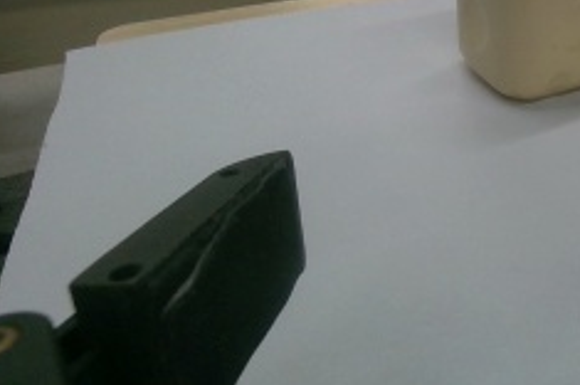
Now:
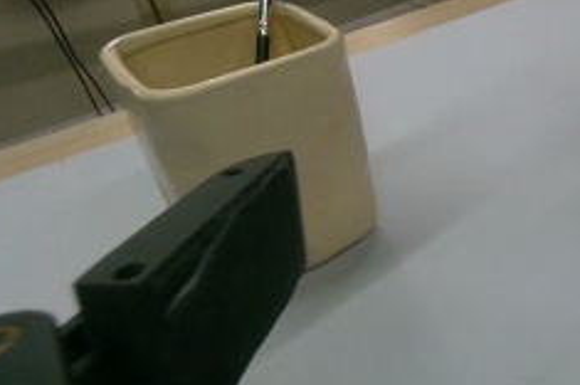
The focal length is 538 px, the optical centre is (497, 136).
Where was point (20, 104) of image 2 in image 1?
[237, 4]
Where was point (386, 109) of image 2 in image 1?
out of view
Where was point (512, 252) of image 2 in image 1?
out of view
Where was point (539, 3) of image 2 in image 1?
out of view
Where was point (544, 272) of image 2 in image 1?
out of view
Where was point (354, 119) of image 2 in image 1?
out of view
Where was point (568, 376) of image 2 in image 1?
out of view
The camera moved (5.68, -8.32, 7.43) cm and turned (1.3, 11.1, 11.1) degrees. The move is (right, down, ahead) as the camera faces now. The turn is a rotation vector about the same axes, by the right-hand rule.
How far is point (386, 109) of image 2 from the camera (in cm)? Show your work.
Match in image 1: out of view, so can't triangulate
Depth by eye ≈ 38.5 cm
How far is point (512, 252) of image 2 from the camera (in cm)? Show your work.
Match in image 1: out of view, so can't triangulate
Depth by eye ≈ 26.4 cm
